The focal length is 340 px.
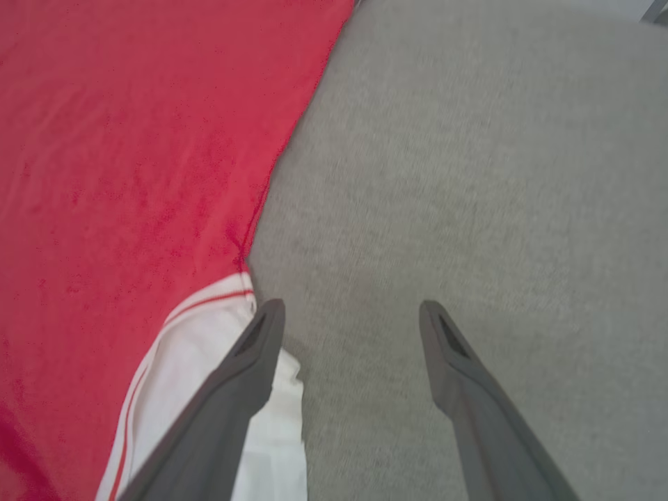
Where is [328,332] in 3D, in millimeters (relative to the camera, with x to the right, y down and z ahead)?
(-2, 45, 188)

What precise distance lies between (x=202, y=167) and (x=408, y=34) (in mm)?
175

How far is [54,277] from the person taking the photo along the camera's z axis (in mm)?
214

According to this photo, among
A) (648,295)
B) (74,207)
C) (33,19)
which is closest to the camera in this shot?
(648,295)

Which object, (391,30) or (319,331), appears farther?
(391,30)

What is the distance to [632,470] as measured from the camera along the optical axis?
0.522 ft

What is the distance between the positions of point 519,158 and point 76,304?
283mm

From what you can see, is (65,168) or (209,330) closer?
(209,330)

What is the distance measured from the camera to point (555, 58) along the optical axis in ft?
0.773

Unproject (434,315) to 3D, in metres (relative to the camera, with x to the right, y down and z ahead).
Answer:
(0.029, 0.019, 0.098)

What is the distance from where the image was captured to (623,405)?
0.167 metres

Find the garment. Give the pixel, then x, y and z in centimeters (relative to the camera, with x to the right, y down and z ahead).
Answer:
(77, 175), at (-16.9, -5.0, 23.0)

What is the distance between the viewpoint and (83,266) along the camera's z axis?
213 mm

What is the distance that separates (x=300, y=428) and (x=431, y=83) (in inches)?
8.91

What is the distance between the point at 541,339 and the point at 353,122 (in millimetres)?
168

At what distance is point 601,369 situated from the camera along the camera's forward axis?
0.565 ft

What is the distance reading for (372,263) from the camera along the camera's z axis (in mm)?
196

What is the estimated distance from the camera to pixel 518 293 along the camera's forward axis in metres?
0.185
